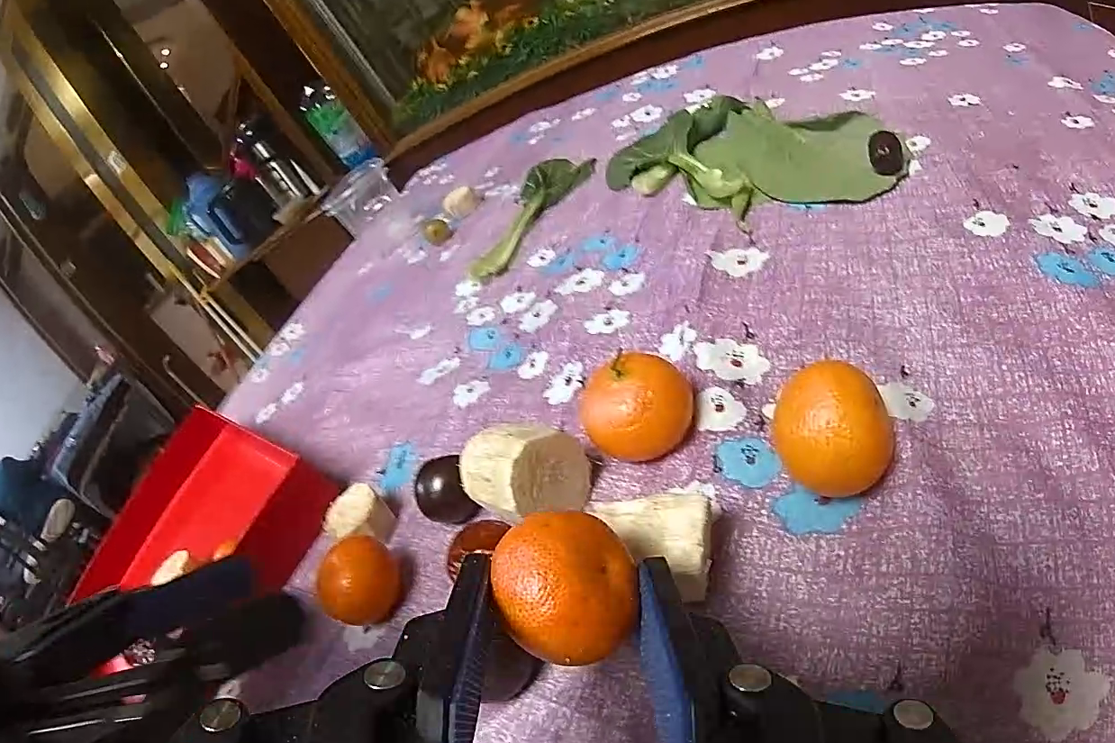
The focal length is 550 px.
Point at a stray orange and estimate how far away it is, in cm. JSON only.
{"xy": [565, 575], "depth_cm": 10.4}
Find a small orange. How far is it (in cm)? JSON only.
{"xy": [829, 421], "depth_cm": 12.4}
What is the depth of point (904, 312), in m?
0.166
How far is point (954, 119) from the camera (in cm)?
22.4
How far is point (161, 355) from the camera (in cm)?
305.5
